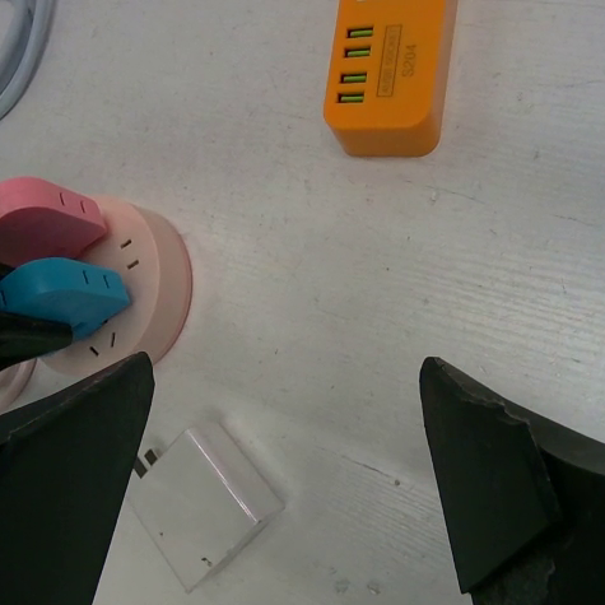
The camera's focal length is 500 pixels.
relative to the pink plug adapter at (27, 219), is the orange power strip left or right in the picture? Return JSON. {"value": "right"}
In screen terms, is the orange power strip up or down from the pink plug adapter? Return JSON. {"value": "up"}
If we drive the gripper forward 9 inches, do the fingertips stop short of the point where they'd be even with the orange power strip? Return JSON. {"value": false}
